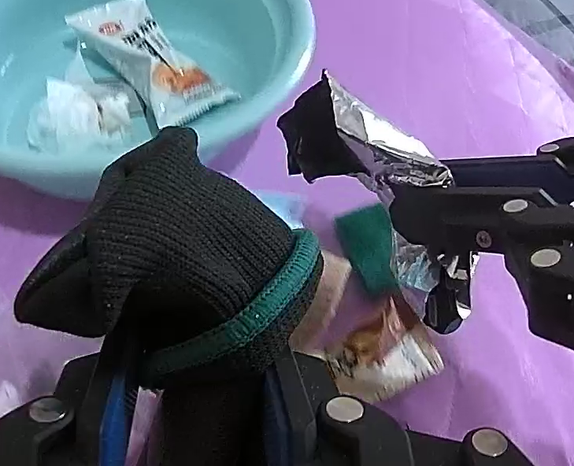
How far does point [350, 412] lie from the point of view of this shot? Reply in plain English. About 3.3 inches.
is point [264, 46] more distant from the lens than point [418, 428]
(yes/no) yes
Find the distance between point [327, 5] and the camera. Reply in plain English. Somewhere near 18.2 inches.
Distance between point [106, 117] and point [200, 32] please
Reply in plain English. I'd say 5.0 inches.
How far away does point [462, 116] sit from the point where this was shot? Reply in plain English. Depth: 16.7 inches.
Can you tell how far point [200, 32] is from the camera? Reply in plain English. 14.7 inches.
